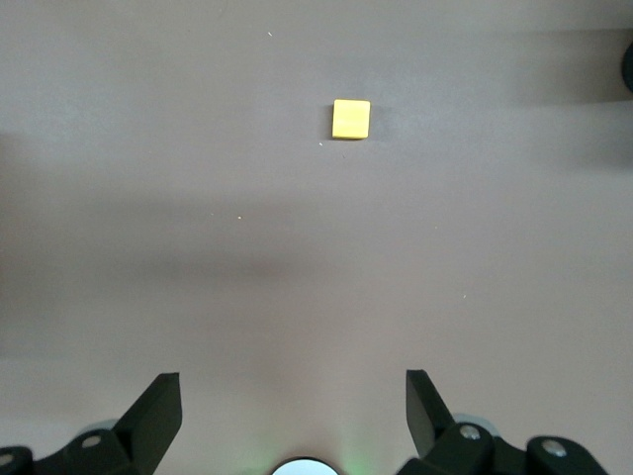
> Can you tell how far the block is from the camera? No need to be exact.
0.53 metres
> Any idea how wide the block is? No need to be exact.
0.05 metres
